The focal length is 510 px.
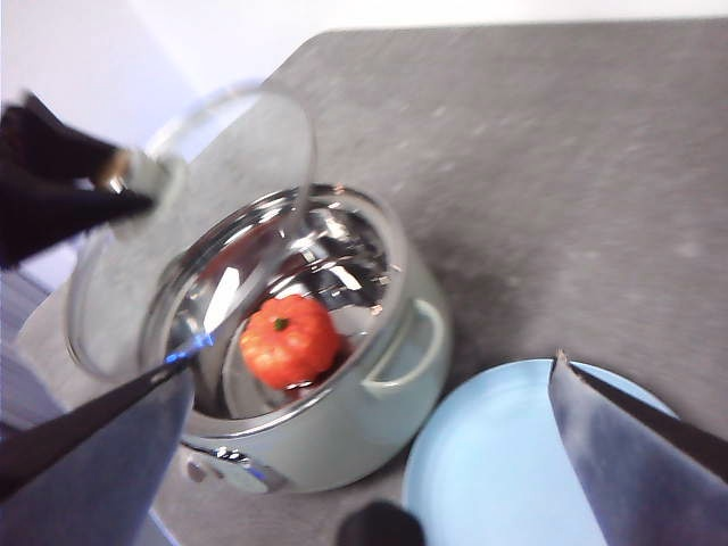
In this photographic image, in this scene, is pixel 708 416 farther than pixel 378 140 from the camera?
No

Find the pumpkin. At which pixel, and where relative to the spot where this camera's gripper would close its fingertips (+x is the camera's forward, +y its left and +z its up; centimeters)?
[290, 339], offset (26.6, 6.4, -2.7)

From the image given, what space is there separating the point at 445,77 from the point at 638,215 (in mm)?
375

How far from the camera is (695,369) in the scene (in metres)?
0.37

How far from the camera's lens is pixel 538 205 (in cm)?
52.3

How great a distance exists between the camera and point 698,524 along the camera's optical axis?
7.9cm

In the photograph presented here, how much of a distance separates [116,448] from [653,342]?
0.40m

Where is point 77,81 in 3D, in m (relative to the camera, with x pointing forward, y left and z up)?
(1.244, 0.714, 0.460)

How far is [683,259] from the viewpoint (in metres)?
0.43

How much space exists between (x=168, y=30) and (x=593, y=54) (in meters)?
1.10

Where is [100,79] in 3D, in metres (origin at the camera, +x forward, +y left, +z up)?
(1.276, 0.675, 0.477)

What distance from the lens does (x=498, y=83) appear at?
2.216 ft

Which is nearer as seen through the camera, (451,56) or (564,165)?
(564,165)

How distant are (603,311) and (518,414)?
0.11 m

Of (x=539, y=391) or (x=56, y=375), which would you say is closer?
(x=539, y=391)

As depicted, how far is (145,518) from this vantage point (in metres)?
0.10

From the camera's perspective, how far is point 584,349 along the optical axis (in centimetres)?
41.5

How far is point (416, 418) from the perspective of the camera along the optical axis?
15.46 inches
